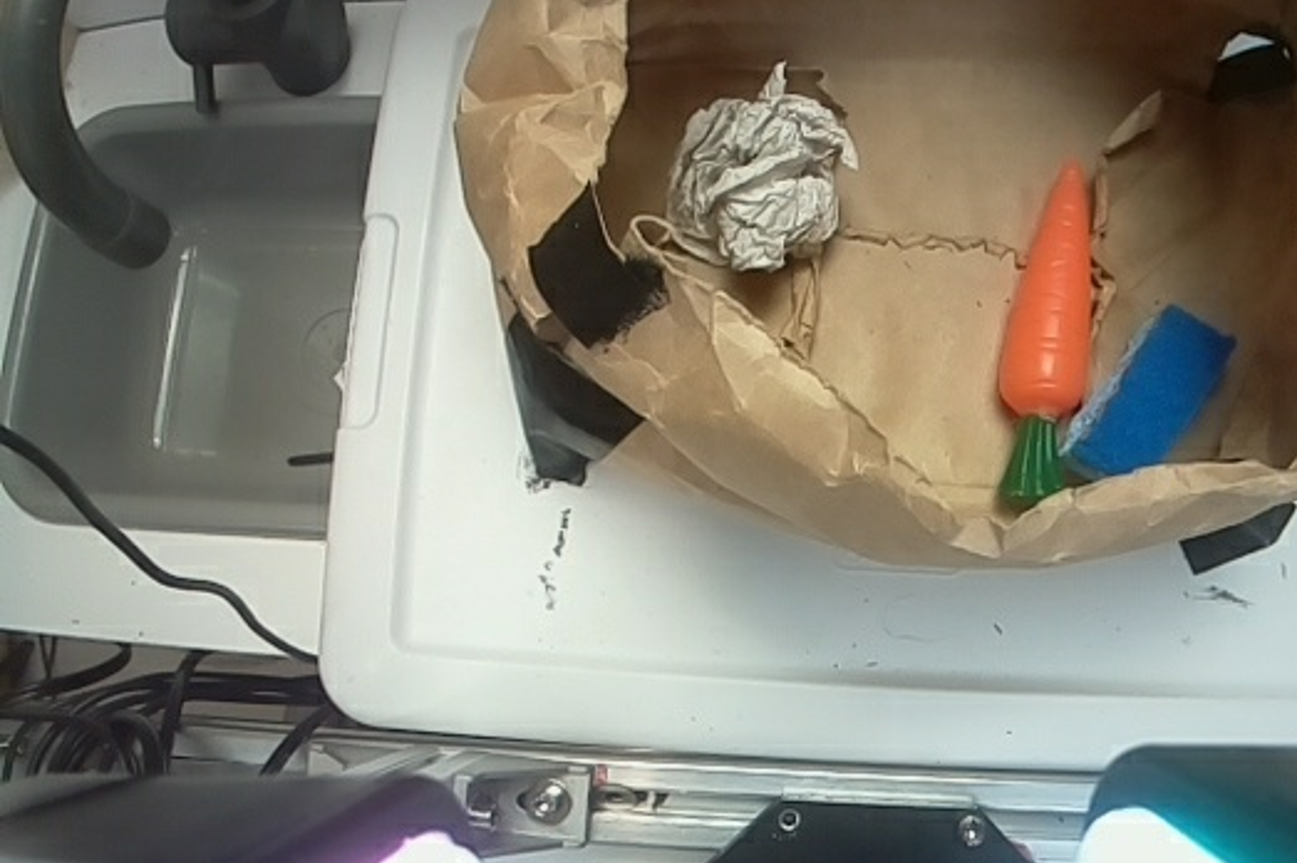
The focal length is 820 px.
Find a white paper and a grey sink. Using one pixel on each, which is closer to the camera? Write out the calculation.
White paper: at (760, 177), depth ≈ 26.6 cm
Grey sink: at (177, 303), depth ≈ 37.7 cm
Comparison: 26.6 < 37.7
Answer: white paper
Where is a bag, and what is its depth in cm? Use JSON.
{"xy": [742, 415], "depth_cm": 17.7}
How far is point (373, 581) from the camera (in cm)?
29.6
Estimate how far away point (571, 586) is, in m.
0.296
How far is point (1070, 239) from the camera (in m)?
0.286
